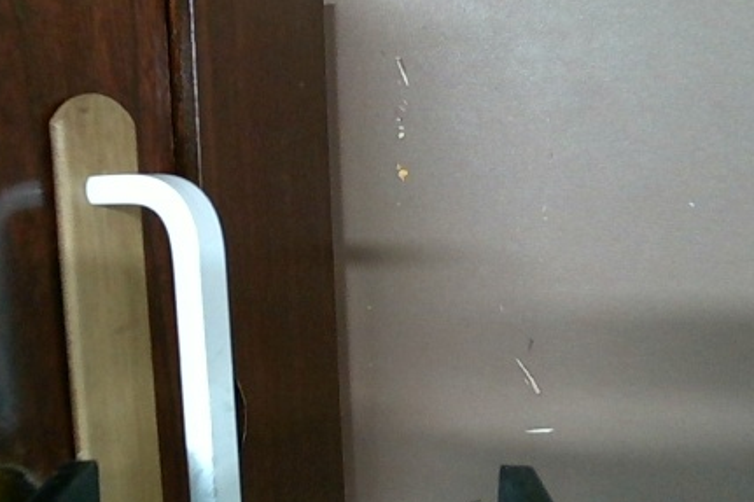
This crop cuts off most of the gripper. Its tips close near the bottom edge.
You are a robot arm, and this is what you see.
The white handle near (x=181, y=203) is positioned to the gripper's left.
